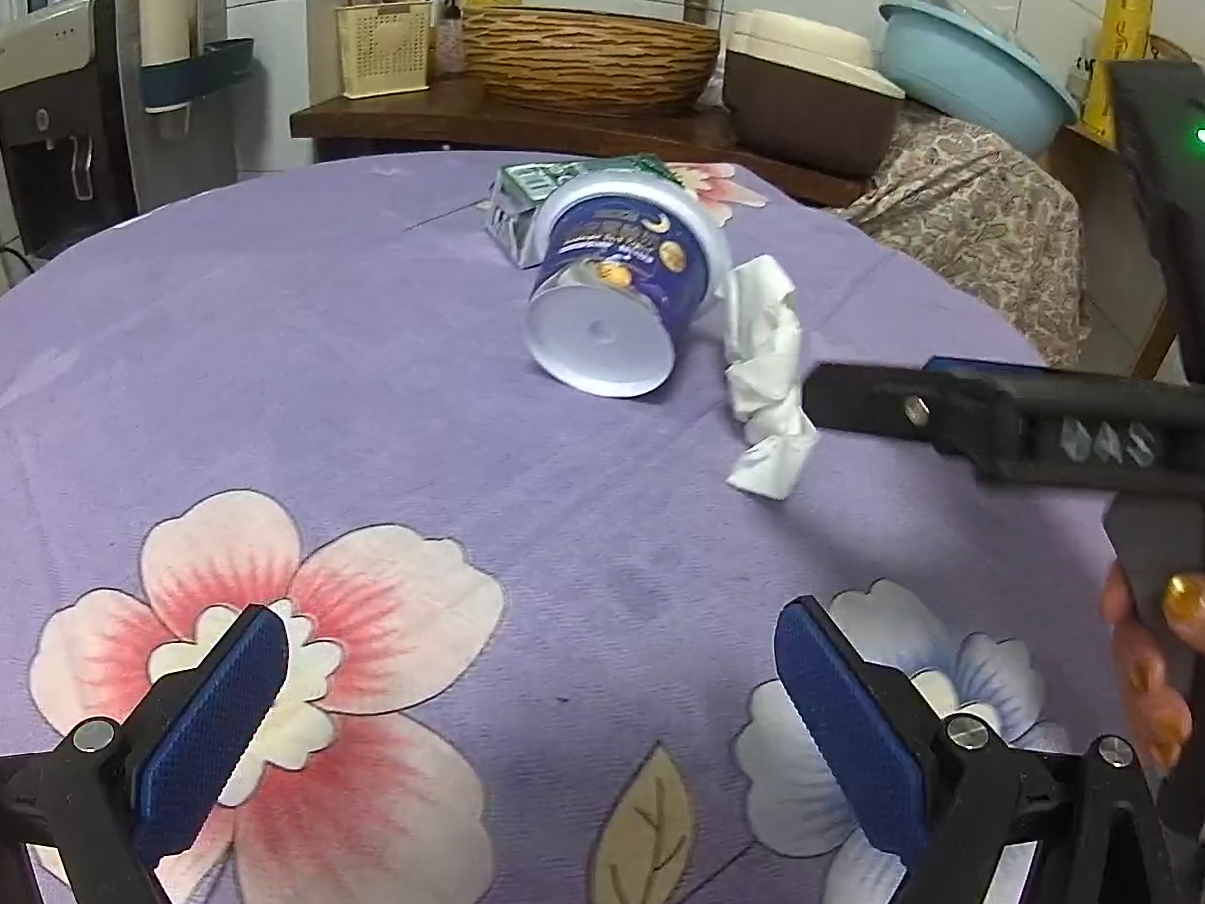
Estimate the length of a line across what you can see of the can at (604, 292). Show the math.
True span ≈ 9.6 cm
Endpoints: (555, 376), (668, 183)
Apparent span = √((668 − 555)² + (376 − 183)²) = 224 px
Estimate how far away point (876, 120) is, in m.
0.570
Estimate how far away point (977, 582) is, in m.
0.192
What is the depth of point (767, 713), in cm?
15.8
